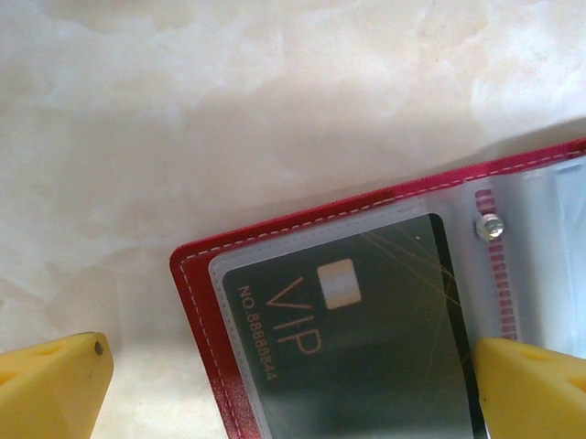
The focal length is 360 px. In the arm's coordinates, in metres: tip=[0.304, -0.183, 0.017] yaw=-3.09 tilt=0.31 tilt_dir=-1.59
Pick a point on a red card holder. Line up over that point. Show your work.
Red card holder: at (192, 260)
Going straight down, the gripper lands at: (290, 353)
Gap right in the image ~ -0.024 m
Gap up in the image ~ 0.026 m
Image right, in the arm's axes = (cos(yaw), sin(yaw)) = (cos(-3.09), sin(-3.09)) = (-0.999, -0.052)
Image up, in the arm's axes = (-sin(yaw), cos(yaw)) = (0.052, -0.999)
Move = gap right * image right + gap up * image up = -0.024 * (-0.999, -0.052) + 0.026 * (0.052, -0.999) = (0.025, -0.025) m
New position = tip + move = (0.304, -0.183) + (0.025, -0.025) = (0.329, -0.208) m
Length of the move = sqrt(0.025**2 + (-0.025)**2) = 0.035 m
Lined up before the move (within 0.02 m)? 0.035 >= 0.02, so no
